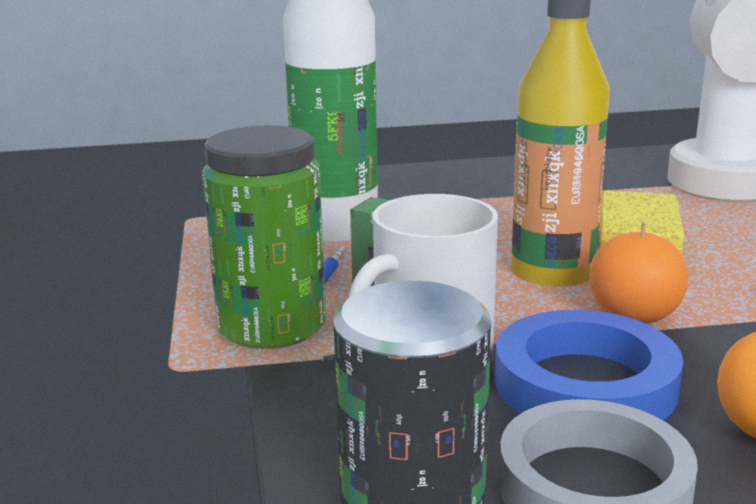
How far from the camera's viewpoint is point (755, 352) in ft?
1.66

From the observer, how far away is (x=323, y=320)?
0.65 m

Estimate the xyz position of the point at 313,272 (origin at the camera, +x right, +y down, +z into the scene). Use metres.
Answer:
(-0.043, 0.014, 0.625)

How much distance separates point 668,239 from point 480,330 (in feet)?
1.19

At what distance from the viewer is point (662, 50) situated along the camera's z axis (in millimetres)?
4339

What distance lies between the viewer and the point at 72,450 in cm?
193.8

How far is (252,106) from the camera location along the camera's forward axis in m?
4.10

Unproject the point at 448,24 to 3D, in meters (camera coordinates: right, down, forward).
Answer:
(0.311, -1.006, 4.114)

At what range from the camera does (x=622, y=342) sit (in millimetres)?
602

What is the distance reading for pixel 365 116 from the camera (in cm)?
78.1

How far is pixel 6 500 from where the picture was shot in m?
1.79

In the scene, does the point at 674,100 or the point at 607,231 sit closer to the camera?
the point at 607,231

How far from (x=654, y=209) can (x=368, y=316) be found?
0.43 meters

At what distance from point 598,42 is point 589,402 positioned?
3.99 metres

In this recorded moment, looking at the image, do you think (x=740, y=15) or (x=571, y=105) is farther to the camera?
(x=740, y=15)

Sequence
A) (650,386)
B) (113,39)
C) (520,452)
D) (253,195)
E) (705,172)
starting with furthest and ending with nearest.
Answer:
(113,39)
(705,172)
(253,195)
(650,386)
(520,452)

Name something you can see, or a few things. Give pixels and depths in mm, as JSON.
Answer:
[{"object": "can", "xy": [412, 394], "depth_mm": 413}, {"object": "jar", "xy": [264, 235], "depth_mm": 594}]

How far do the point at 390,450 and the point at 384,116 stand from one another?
386.2 cm
